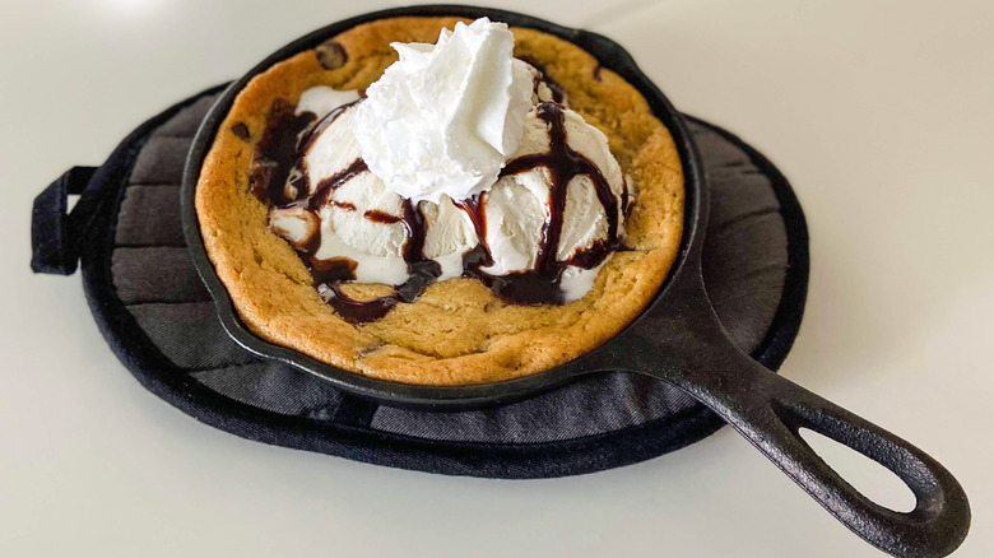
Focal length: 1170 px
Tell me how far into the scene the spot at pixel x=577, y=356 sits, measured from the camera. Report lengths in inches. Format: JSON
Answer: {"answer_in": 13.5}
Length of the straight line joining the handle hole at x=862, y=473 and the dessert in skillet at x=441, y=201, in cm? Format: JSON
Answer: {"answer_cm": 15.5}
